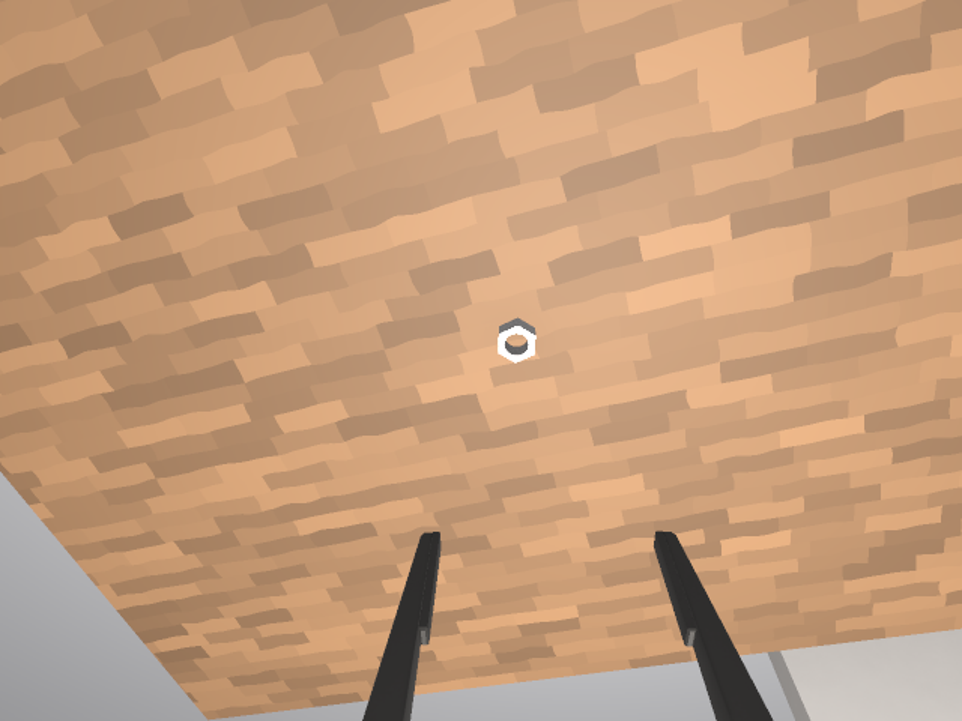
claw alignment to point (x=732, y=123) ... right by 0.123m and up by 0.084m
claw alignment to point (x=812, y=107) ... right by 0.167m and up by 0.093m
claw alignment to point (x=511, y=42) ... left by 0.009m and up by 0.126m
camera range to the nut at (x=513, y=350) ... 0.416m
